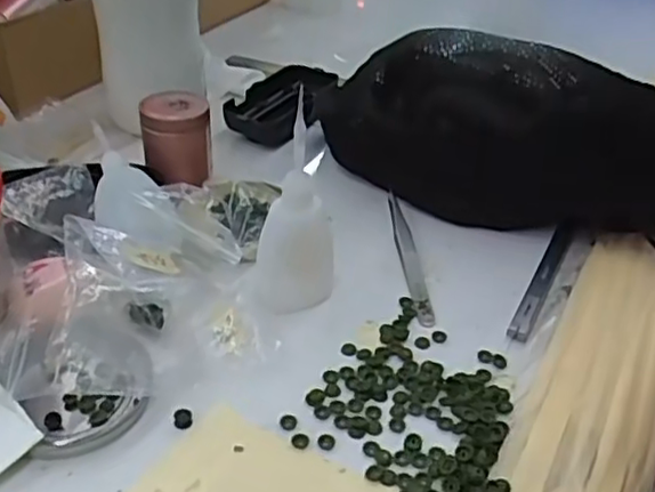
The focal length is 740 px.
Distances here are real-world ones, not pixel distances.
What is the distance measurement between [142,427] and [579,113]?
0.311 metres

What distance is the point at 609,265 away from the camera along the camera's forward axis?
0.460m

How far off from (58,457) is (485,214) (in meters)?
0.298

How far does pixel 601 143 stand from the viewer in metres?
0.462

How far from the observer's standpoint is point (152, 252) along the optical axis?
409 millimetres

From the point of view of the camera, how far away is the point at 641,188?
0.478m

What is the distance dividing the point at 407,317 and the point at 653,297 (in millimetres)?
153

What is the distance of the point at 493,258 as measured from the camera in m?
0.470

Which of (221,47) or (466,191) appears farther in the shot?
(221,47)

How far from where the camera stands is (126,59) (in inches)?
21.59

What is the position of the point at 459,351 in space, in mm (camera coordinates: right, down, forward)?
(72, 57, 399)

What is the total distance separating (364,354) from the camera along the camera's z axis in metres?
0.391

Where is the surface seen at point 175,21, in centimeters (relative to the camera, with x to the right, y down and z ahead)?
(-11.2, -16.5, 54.7)

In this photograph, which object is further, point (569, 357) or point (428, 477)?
point (569, 357)

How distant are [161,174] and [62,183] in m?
0.071

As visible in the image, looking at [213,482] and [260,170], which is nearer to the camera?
[213,482]

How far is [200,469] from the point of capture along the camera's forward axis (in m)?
0.332

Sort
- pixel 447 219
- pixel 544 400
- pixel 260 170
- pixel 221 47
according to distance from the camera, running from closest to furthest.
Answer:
1. pixel 544 400
2. pixel 447 219
3. pixel 260 170
4. pixel 221 47

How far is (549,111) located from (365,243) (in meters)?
0.142

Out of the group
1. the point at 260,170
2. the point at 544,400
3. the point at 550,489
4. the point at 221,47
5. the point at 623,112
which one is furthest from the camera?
the point at 221,47

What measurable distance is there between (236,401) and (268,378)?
2.0cm

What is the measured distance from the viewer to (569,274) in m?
0.457

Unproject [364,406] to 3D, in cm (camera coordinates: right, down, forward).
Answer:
(1.8, 7.9, 36.4)
